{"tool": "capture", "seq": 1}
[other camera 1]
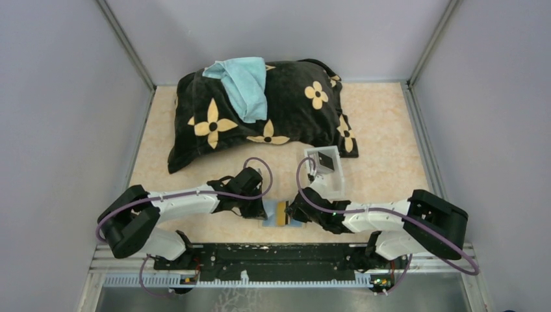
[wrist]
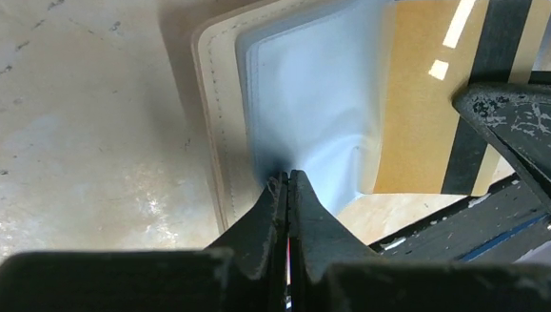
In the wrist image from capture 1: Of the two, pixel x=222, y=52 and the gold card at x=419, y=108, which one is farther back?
the gold card at x=419, y=108
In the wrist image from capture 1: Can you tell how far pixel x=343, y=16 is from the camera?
4.7 inches
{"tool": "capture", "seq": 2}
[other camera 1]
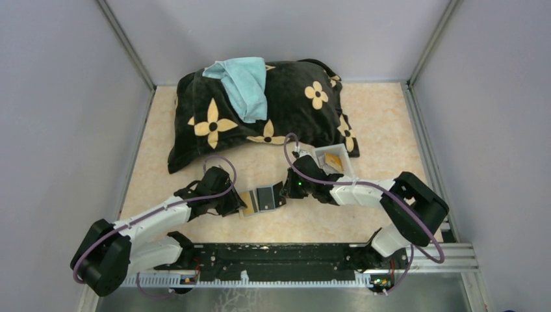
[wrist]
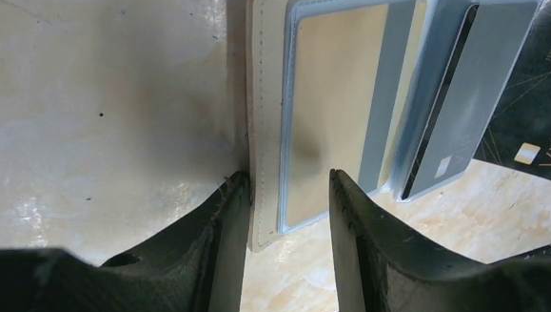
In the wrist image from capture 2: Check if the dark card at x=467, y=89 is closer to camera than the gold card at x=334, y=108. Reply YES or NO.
NO
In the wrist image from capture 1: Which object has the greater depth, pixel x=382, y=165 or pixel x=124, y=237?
pixel x=382, y=165
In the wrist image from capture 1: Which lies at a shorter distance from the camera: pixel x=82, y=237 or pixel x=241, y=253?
pixel x=241, y=253
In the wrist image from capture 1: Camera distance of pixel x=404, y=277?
1.3 inches
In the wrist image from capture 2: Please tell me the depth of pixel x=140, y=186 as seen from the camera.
5.3 inches
